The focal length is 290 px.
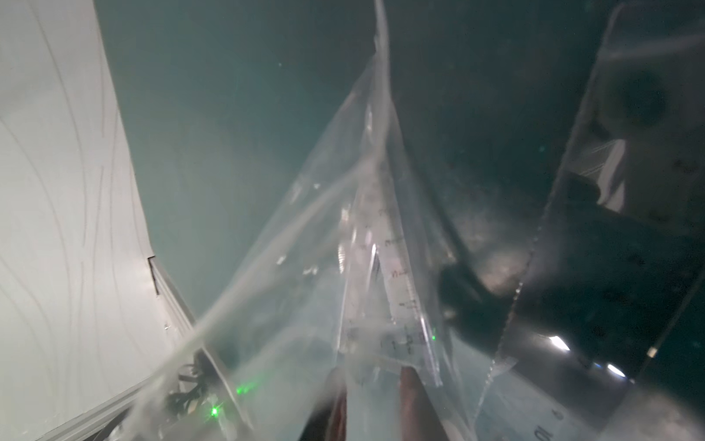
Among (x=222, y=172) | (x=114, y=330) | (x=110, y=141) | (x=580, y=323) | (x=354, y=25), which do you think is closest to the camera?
(x=580, y=323)

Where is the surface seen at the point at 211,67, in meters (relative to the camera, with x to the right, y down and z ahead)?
(-0.088, -0.090, 0.189)

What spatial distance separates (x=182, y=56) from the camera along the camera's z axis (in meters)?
0.218

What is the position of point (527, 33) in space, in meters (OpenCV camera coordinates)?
(0.043, -0.042, 0.069)

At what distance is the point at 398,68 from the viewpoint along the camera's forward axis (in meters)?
0.097

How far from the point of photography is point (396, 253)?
11.5cm

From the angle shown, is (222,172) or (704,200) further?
(222,172)

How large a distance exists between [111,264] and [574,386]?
623mm

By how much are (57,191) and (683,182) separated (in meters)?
0.587

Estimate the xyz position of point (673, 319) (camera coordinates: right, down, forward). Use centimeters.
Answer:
(7.2, 2.1, 6.2)

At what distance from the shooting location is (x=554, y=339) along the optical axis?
3.20 inches

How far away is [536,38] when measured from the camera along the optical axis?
68 mm

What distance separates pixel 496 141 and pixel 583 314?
49 mm

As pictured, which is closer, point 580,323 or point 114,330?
point 580,323

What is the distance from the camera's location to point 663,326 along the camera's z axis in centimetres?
6.4

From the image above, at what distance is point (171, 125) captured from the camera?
0.274 m

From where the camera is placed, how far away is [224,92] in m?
0.187

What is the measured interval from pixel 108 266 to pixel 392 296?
564 mm

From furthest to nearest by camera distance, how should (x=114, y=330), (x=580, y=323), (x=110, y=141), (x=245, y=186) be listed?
(x=114, y=330), (x=110, y=141), (x=245, y=186), (x=580, y=323)

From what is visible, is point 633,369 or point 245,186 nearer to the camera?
point 633,369

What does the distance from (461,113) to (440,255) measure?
1.74 inches

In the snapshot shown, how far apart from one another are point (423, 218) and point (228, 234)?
18.6 cm

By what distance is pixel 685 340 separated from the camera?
0.062 m
